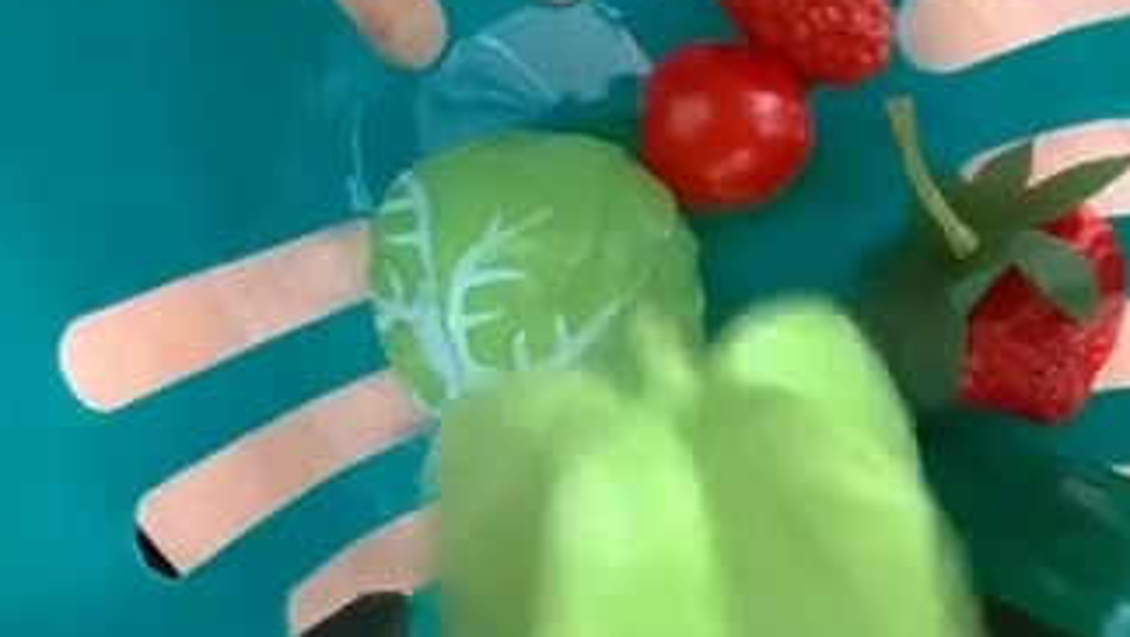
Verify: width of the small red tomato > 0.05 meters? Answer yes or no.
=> No
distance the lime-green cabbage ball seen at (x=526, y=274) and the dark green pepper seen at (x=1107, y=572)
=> Around 0.085 meters
